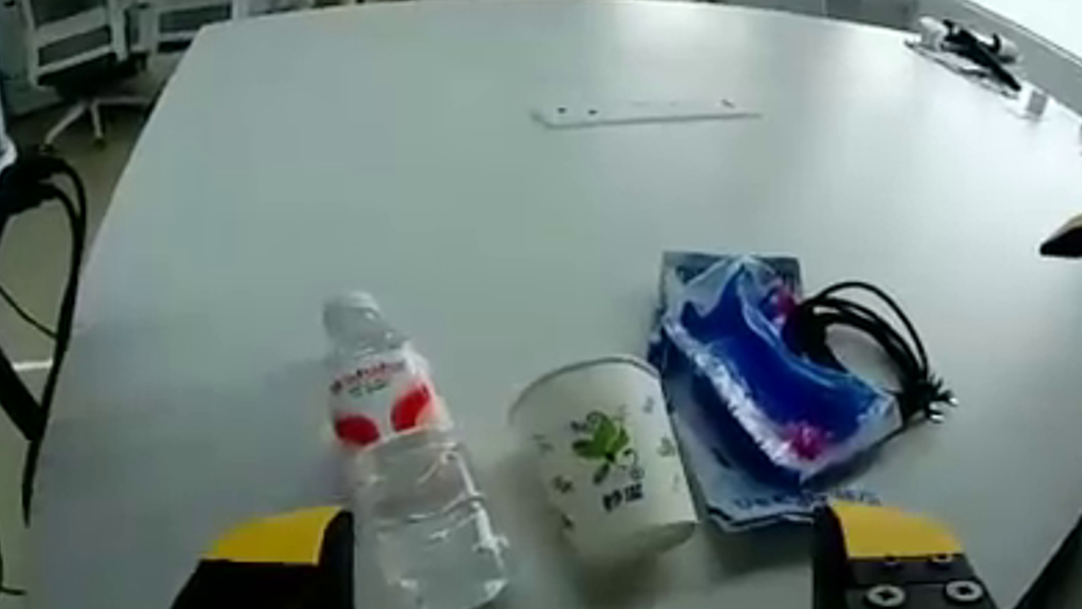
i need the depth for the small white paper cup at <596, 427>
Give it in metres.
0.233 m.
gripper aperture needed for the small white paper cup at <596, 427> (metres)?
0.059 m.
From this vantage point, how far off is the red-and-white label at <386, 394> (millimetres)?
231 mm.
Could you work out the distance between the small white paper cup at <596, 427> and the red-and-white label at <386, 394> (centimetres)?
8.9 cm.
